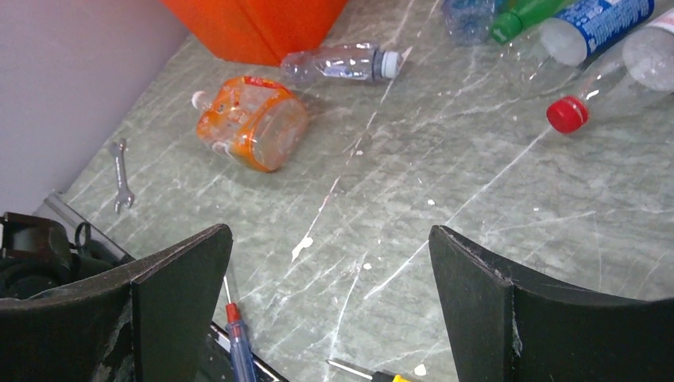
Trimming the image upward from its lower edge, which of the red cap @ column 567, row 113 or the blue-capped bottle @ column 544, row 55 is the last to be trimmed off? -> The blue-capped bottle.
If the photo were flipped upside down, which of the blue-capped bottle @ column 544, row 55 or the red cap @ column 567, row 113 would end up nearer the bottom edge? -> The blue-capped bottle.
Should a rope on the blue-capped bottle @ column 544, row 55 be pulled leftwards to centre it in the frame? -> Yes.
